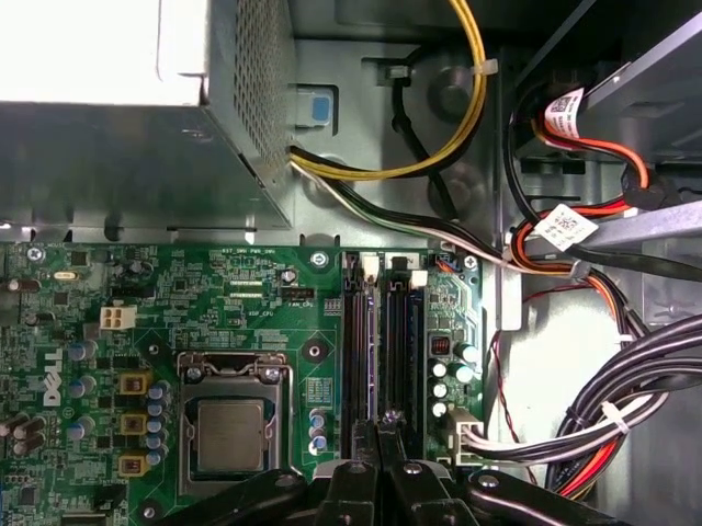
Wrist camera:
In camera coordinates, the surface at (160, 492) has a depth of 19.9 cm.
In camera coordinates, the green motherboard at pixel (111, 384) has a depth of 20.1 cm.
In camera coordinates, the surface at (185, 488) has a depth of 19.6 cm.
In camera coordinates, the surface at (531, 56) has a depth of 22.0 cm.
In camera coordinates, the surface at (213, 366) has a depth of 20.1 cm.
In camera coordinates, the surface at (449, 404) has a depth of 19.7 cm.
